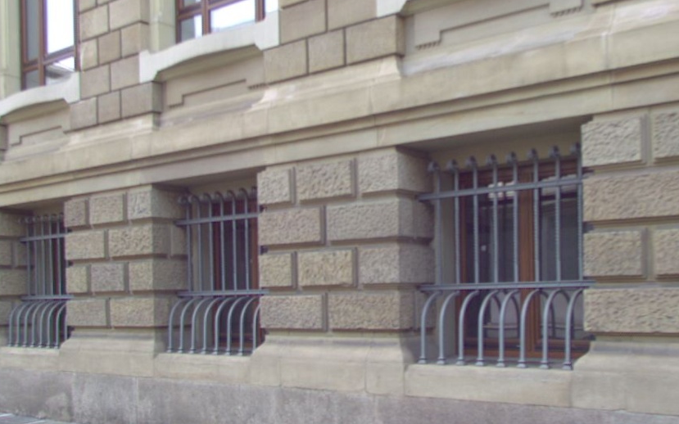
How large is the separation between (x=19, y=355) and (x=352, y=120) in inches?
225

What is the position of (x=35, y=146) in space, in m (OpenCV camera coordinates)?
(-3.90, -0.81, 10.62)

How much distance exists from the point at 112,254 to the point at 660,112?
19.8ft

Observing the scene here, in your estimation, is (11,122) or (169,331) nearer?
(169,331)

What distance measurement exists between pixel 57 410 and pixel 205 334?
2.12 meters

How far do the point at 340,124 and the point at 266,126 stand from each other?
808 mm

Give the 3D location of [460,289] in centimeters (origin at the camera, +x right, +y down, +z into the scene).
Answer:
(110, 68, 736)

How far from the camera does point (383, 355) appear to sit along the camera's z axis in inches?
268

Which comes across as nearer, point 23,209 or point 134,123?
point 134,123

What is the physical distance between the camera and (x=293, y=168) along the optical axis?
767 centimetres

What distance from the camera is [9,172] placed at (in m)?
10.5

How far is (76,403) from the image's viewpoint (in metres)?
9.40

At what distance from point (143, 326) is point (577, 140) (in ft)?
16.3

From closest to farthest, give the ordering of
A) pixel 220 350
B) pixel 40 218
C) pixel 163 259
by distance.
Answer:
pixel 220 350 < pixel 163 259 < pixel 40 218

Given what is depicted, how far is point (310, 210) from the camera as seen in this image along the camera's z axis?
294 inches

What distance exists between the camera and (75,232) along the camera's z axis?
969 centimetres

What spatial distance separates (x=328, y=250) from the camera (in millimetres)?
7350

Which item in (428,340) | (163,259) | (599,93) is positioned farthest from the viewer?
(163,259)

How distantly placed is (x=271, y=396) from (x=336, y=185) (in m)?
2.00

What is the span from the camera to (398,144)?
7.06 metres

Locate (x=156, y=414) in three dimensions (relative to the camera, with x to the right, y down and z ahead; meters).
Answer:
(-1.95, 2.09, 8.52)

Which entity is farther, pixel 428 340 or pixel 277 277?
pixel 277 277

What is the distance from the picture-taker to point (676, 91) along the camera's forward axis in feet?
18.3
